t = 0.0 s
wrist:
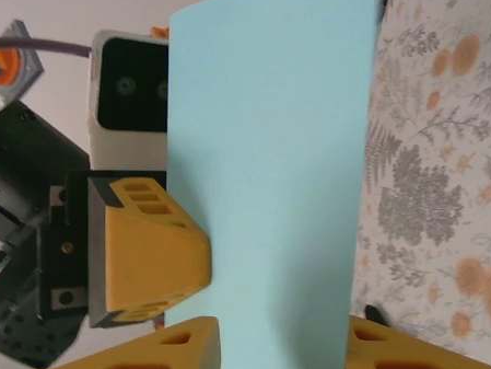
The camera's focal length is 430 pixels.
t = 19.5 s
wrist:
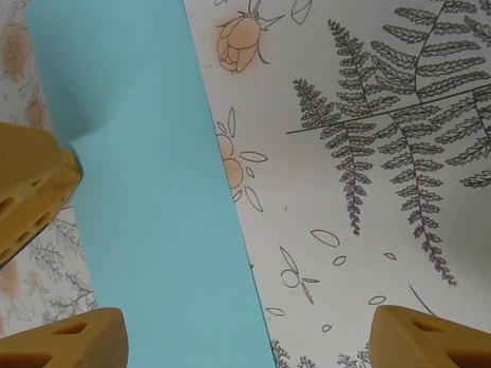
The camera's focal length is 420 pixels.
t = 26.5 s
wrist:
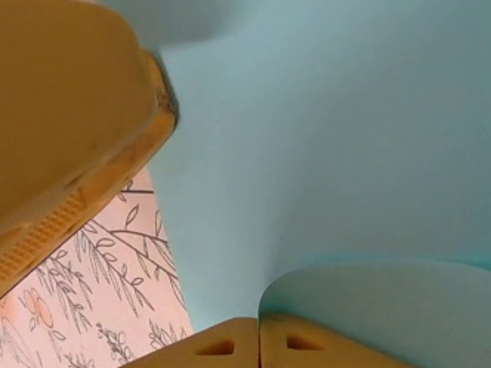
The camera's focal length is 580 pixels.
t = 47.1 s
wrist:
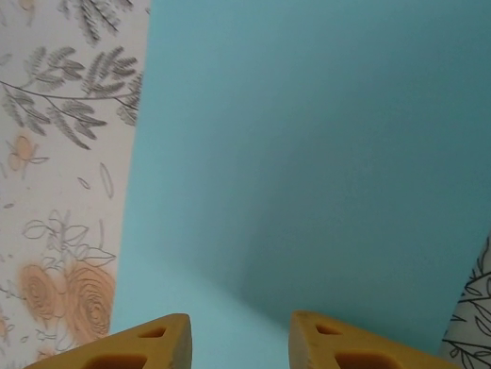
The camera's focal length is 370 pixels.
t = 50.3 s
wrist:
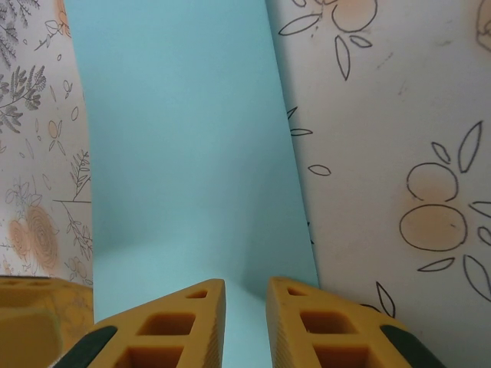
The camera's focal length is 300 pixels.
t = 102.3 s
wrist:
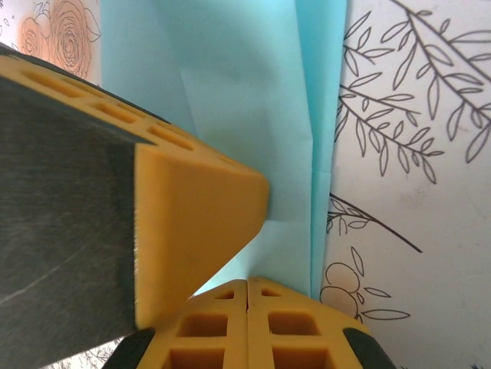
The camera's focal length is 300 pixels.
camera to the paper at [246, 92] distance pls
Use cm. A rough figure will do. 8 cm
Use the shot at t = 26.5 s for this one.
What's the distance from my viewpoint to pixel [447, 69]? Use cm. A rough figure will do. 6 cm
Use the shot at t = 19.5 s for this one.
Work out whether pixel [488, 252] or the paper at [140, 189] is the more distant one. the paper at [140, 189]
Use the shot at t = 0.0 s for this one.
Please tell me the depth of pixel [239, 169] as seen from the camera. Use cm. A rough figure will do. 12 cm
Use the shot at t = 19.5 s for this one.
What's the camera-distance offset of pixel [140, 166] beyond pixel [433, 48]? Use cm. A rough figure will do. 7 cm
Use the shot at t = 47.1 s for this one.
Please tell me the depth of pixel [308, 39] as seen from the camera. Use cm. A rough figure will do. 9 cm
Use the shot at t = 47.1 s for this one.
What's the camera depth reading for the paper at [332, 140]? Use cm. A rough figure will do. 9 cm
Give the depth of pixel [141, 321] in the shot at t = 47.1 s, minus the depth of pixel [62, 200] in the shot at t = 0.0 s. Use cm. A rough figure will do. -6 cm
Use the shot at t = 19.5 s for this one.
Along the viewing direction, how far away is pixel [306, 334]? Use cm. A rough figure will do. 14 cm
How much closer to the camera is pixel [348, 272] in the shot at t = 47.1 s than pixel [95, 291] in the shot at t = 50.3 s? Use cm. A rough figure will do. 7 cm
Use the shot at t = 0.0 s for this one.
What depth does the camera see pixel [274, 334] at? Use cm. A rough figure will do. 10 cm
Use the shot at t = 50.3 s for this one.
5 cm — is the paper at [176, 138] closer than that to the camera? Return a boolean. false
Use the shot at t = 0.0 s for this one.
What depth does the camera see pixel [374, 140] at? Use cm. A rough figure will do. 55 cm
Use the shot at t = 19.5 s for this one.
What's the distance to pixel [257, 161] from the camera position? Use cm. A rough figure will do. 14 cm
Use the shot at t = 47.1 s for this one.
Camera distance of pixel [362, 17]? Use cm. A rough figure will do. 8 cm
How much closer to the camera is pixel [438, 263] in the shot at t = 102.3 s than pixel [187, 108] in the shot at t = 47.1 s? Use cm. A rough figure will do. 5 cm
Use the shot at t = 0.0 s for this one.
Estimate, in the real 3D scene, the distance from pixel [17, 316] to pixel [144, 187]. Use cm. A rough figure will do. 16 cm
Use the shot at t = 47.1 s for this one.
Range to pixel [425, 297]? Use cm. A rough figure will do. 8 cm
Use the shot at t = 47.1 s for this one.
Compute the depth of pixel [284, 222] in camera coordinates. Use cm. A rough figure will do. 10 cm
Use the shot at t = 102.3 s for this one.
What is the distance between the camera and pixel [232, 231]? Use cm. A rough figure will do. 7 cm
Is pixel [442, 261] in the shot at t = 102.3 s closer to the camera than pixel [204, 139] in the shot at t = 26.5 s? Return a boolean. true
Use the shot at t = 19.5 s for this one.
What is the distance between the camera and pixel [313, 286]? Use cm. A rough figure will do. 14 cm
